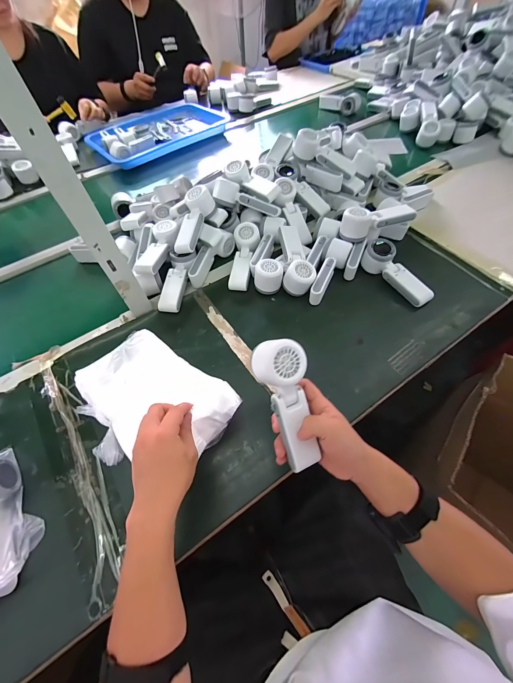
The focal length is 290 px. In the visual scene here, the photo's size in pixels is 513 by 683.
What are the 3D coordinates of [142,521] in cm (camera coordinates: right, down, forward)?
(-12.0, 18.9, 30.2)

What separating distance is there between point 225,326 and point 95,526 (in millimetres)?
376

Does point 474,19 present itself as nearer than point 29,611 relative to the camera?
No

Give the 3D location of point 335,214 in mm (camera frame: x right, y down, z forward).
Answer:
(193, -313, 705)

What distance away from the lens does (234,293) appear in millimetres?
617

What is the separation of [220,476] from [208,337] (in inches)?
9.92

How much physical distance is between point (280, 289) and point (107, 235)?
13.25 inches

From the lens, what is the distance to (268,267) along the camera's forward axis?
0.589 metres

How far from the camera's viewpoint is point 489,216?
884 mm

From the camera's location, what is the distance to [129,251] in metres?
0.668

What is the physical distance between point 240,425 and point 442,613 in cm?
44.7

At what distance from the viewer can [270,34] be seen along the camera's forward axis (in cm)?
141.8

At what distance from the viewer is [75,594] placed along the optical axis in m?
0.359

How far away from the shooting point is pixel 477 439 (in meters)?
1.059

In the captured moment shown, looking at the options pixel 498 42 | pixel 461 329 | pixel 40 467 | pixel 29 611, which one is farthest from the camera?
pixel 498 42

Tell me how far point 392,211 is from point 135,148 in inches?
34.55

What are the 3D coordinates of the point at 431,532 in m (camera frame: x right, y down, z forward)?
(0.201, 0.219, 0.329)

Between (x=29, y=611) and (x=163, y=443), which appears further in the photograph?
(x=29, y=611)

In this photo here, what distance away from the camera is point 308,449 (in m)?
0.359

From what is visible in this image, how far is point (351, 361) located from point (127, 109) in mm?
1630

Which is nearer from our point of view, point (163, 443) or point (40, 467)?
point (163, 443)

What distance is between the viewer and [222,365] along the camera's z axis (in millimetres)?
529

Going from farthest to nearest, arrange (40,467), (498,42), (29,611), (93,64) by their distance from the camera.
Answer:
(93,64)
(498,42)
(40,467)
(29,611)
